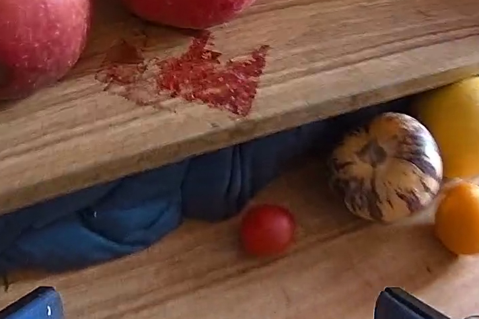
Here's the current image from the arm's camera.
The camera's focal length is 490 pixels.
In the image, the small red tomato at (267,226) is, relative to the lemon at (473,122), on the left.
The way the small red tomato at (267,226) must go, vertically in the frame, to land at the lemon is up.
